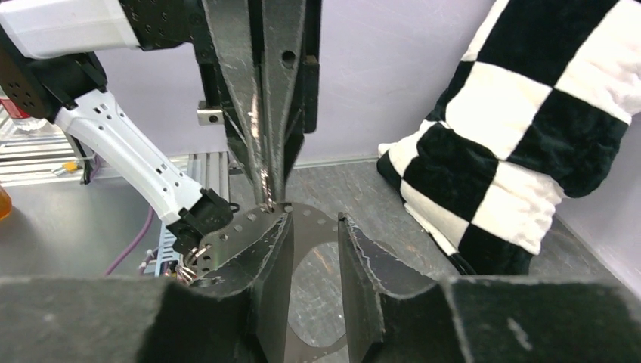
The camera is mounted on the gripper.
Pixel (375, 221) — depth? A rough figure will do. 67 centimetres
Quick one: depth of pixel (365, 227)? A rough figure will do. 66 centimetres
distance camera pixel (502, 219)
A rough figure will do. 55 centimetres
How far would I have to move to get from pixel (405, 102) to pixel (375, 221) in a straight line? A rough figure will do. 33 centimetres
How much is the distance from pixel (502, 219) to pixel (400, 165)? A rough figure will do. 21 centimetres
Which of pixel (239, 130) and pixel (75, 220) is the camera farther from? Pixel (75, 220)
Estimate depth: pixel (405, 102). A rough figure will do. 82 centimetres
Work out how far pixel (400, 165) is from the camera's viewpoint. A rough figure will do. 67 centimetres
